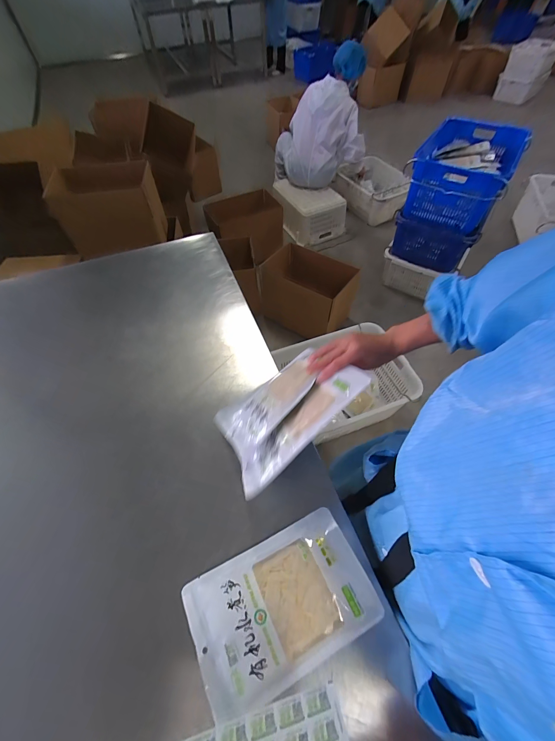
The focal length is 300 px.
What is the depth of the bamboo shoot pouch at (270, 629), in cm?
42.4
